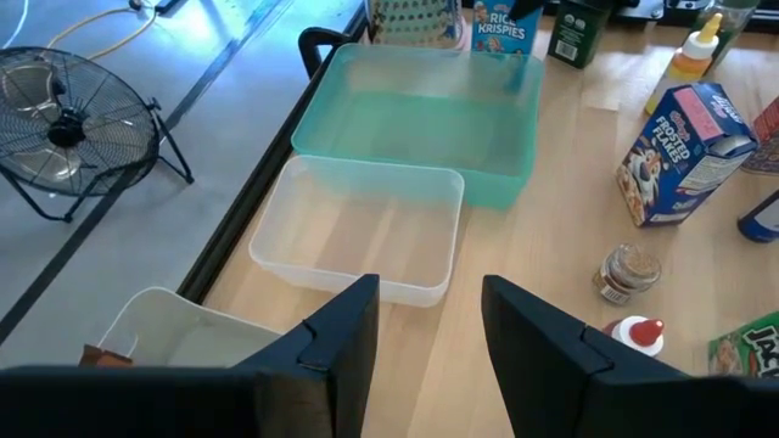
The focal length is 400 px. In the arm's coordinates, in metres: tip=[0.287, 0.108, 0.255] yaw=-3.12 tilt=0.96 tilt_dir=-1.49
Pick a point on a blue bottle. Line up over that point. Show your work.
Blue bottle: at (758, 224)
Going straight down, the gripper lands at: (434, 426)
Error right in the picture ≈ 0.316 m
Error up in the picture ≈ 0.161 m
Picture right, in the arm's axes = (cos(yaw), sin(yaw)) = (cos(-3.12), sin(-3.12)) = (-1.000, -0.022)
Picture up, in the arm's axes = (-sin(yaw), cos(yaw)) = (0.022, -1.000)
Move = error right * picture right + error up * picture up = 0.316 * (-1.000, -0.022) + 0.161 * (0.022, -1.000) = (-0.312, -0.168) m
Goal = tip + move = (0.287, 0.108) + (-0.312, -0.168) = (-0.025, -0.060) m
Length of the move = sqrt((-0.312)^2 + (-0.168)^2) = 0.354 m
Lined up already (within 0.02 m)? 0.354 >= 0.02, so no
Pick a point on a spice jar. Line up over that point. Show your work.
Spice jar: at (626, 275)
Going straight down, the gripper lands at: (434, 426)
Error right in the picture ≈ 0.166 m
Error up in the picture ≈ 0.103 m
Picture right, in the arm's axes = (cos(yaw), sin(yaw)) = (cos(-3.12), sin(-3.12)) = (-1.000, -0.022)
Picture up, in the arm's axes = (-sin(yaw), cos(yaw)) = (0.022, -1.000)
Move = error right * picture right + error up * picture up = 0.166 * (-1.000, -0.022) + 0.103 * (0.022, -1.000) = (-0.164, -0.107) m
Goal = tip + move = (0.287, 0.108) + (-0.164, -0.107) = (0.123, 0.001) m
Length of the move = sqrt((-0.164)^2 + (-0.107)^2) = 0.196 m
Lined up already (within 0.02 m)? 0.196 >= 0.02, so no
